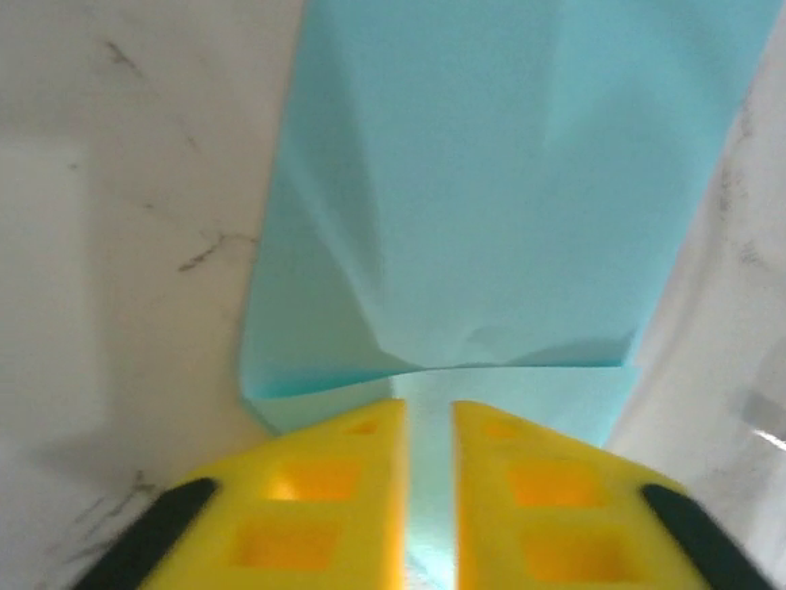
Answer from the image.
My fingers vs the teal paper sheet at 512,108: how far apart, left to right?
right 1.3 centimetres
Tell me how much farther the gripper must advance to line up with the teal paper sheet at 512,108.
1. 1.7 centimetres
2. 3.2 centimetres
1.
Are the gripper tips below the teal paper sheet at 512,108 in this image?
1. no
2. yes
2.
